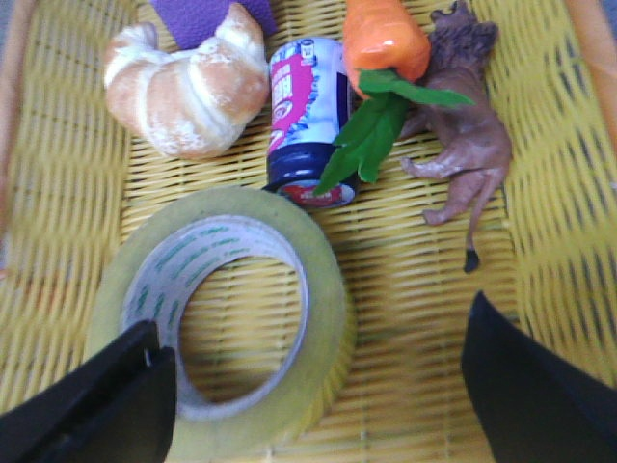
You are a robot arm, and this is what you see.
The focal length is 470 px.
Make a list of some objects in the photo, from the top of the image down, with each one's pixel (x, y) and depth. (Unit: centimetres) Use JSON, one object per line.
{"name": "orange toy carrot", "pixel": [378, 34], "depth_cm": 21.1}
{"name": "toy croissant", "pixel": [194, 103], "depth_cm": 24.7}
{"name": "brown lion figurine", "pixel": [475, 157], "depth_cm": 23.1}
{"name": "yellow wicker basket", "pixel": [78, 185], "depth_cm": 27.6}
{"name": "clear tape roll", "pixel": [156, 271], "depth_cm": 22.3}

